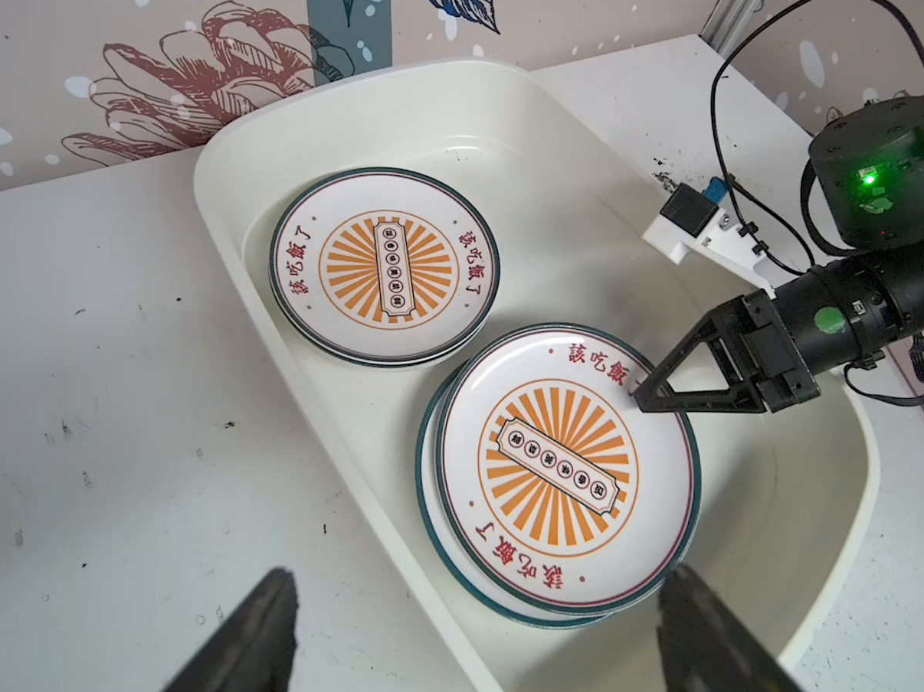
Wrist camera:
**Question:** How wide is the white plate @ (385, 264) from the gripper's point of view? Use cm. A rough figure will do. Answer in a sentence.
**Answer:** To fit around the white plate @ (385, 264), the fingers should spread 18 cm.

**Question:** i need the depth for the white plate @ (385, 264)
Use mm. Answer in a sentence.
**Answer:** The z-distance from the camera to the white plate @ (385, 264) is 423 mm.

